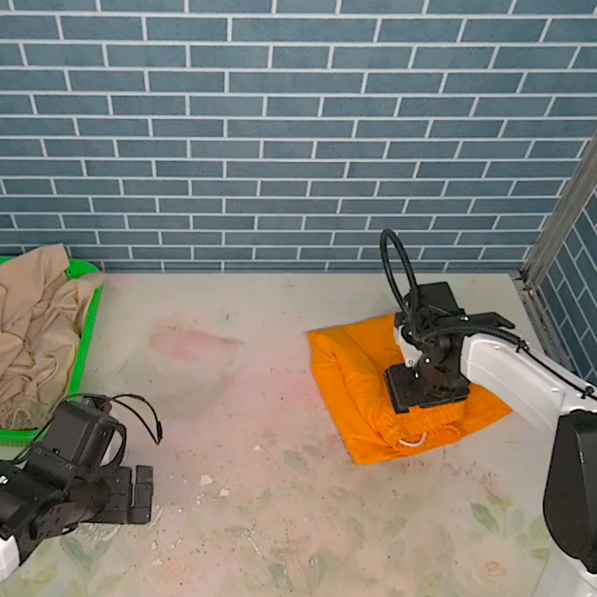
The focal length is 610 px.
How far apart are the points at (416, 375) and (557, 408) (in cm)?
29.4
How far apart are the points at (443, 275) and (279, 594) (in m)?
0.757
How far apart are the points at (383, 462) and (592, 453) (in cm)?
48.2
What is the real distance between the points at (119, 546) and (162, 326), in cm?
42.1
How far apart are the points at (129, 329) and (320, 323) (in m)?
0.366
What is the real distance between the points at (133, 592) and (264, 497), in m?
0.234
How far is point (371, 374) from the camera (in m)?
1.030
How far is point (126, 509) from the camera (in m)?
0.705
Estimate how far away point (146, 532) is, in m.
0.902
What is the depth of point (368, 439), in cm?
98.4
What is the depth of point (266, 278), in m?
1.254
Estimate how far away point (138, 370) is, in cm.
110.2
